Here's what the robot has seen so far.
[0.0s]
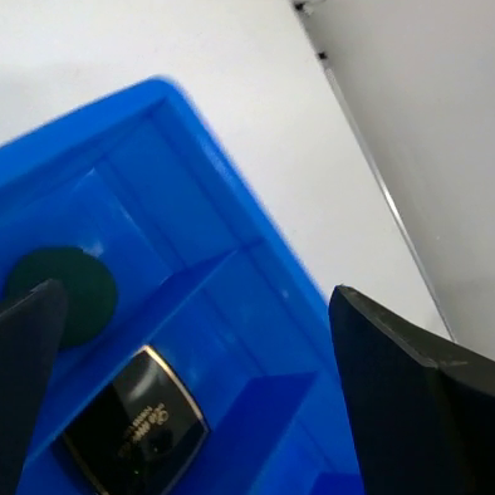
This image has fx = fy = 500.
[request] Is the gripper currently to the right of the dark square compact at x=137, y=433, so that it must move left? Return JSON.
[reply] {"estimate": true}
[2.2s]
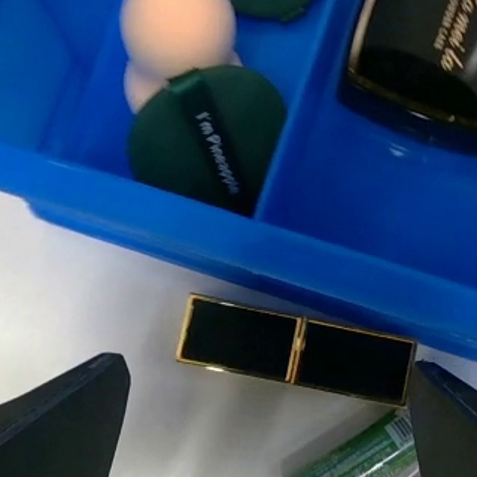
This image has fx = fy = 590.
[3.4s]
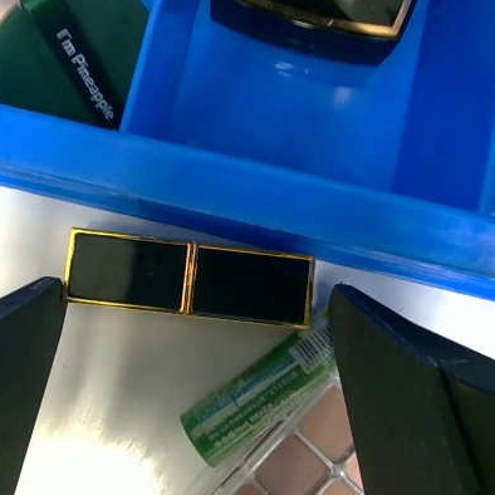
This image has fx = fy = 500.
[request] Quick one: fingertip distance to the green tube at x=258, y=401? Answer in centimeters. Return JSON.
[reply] {"estimate_cm": 3.9}
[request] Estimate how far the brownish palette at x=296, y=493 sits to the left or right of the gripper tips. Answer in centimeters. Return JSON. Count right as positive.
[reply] {"right_cm": 3.3}
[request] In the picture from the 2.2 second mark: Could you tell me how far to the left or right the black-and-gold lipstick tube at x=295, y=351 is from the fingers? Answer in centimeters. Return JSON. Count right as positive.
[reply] {"right_cm": 0.8}
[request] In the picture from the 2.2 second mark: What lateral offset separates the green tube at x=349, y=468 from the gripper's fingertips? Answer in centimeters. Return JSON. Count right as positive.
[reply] {"right_cm": 2.6}
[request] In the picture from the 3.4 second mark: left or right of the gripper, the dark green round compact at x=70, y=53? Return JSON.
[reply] {"estimate": "left"}
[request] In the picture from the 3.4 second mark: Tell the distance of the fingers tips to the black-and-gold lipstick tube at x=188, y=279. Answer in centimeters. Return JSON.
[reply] {"estimate_cm": 0.5}
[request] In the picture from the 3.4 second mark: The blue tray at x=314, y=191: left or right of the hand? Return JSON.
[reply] {"estimate": "right"}
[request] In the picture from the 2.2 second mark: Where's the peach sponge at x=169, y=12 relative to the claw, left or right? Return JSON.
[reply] {"estimate": "left"}
